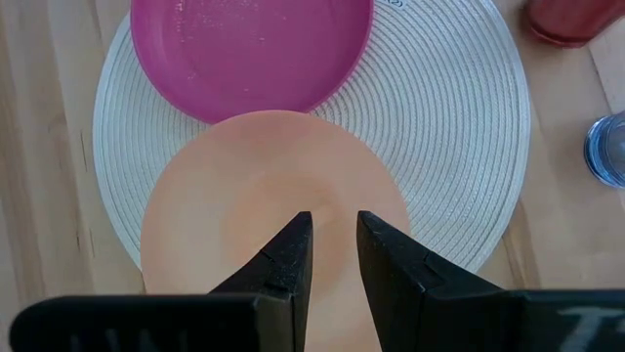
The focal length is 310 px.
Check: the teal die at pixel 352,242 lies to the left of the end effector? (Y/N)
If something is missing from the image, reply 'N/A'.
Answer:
N/A
Where in the image can you see the peach-orange plastic bowl? If something is missing from the image, reply 'N/A'.
Answer:
275,211
